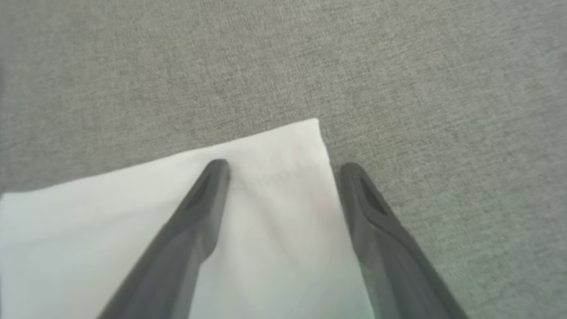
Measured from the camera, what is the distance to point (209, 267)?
90 mm

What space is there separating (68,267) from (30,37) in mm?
94

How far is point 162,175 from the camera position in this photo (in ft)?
0.324

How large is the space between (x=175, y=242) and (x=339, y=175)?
0.052 m

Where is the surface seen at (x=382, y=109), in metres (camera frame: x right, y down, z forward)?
(0.034, -0.017, 0.106)

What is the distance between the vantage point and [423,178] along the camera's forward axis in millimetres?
99

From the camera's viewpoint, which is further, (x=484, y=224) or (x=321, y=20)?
(x=321, y=20)

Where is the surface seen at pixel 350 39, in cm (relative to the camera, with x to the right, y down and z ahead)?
(2.5, -4.5, 11.4)

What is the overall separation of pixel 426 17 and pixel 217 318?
126 millimetres

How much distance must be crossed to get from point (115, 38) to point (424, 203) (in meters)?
0.126

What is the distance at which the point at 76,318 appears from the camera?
0.292 ft

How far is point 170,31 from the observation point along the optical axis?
0.382 ft

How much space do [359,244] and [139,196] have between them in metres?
0.067

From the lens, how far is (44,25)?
4.70 inches

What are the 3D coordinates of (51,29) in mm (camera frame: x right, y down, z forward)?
(-95, -53, 118)

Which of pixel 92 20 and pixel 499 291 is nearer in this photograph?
pixel 499 291

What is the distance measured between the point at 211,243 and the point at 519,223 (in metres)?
0.092

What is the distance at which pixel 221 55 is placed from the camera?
112mm

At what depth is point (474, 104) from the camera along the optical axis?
0.349 ft

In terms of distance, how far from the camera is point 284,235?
0.094 metres
